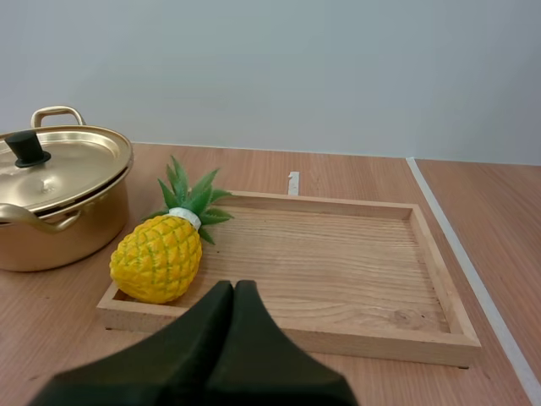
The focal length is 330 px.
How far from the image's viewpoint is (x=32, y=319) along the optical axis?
0.248 meters

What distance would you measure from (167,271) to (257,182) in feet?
0.693

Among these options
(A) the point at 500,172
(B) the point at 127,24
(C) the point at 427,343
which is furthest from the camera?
(A) the point at 500,172

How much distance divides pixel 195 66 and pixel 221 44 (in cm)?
4.5

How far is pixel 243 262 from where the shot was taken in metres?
0.288

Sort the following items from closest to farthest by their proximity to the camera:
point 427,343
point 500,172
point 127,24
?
point 427,343 → point 127,24 → point 500,172

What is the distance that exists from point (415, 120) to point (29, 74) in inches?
20.94

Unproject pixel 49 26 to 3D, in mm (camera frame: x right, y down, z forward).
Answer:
(-282, -226, 412)

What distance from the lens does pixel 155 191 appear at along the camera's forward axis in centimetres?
39.3

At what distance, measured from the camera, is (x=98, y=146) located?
337 millimetres

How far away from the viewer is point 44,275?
0.284 meters

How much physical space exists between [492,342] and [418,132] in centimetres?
29.1

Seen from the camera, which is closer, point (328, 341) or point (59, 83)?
point (328, 341)

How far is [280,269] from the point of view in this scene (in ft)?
0.927

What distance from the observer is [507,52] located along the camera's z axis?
0.379 meters

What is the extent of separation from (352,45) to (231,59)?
15.0cm

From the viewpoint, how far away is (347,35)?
38.5 centimetres

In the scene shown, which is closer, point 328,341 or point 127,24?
point 328,341

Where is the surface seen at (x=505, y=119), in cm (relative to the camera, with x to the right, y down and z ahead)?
(30.2, -11.2, 42.3)

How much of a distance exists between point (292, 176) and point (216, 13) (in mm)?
213

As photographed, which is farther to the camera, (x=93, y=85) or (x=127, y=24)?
(x=93, y=85)

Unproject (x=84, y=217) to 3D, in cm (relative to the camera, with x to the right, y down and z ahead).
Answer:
(-15.6, 1.0, 27.0)

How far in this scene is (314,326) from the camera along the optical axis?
0.220m
